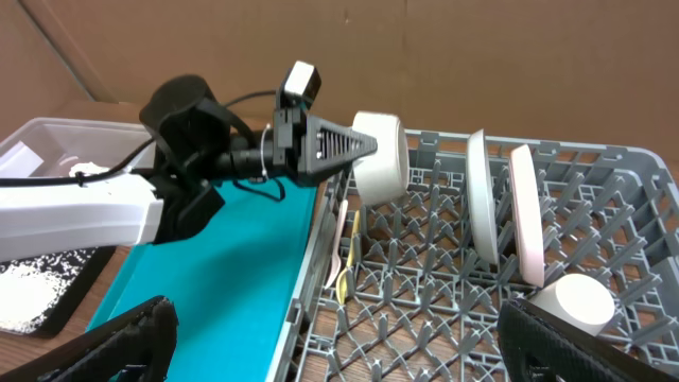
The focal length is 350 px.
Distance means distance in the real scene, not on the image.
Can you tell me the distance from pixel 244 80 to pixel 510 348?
2.489 feet

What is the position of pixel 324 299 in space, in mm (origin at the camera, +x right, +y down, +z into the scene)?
(-18, 160, 503)

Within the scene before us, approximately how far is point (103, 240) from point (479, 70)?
1.935 feet

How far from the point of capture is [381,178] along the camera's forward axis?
0.377 metres

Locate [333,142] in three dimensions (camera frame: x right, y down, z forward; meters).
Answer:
(-0.003, -0.050, 0.367)

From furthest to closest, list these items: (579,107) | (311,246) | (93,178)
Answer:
(579,107) → (311,246) → (93,178)

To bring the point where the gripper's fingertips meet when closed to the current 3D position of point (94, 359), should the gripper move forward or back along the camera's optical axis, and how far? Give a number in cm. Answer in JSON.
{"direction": "back", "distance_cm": 3.0}

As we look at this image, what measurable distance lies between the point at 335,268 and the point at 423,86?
371mm

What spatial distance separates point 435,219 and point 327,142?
261mm

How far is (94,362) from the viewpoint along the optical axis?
64mm

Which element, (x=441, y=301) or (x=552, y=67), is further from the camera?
(x=552, y=67)

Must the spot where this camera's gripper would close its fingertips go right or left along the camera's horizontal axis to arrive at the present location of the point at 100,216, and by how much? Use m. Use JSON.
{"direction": "left", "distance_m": 0.200}

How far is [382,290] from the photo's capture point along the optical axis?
514 mm

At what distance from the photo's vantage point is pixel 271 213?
629 millimetres

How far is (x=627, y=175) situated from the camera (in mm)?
528

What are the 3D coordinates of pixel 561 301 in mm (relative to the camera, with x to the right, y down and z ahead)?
(248, 123, 375)

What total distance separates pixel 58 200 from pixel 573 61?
2.232 ft

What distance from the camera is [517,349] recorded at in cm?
8.6

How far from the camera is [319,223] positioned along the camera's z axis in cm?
48.7

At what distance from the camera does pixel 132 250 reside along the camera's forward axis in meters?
0.591

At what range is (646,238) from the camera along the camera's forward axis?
48.7 centimetres

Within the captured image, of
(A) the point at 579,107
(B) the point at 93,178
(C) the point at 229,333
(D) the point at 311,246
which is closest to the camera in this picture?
(B) the point at 93,178

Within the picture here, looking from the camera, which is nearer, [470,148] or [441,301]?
[470,148]

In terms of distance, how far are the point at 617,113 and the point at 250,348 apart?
0.699 meters

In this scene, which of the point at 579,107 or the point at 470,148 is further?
the point at 579,107

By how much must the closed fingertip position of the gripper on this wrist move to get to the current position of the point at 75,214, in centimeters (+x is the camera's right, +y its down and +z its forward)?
(-20.9, -1.5, 18.0)

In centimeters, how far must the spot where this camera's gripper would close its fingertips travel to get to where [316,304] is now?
42.6
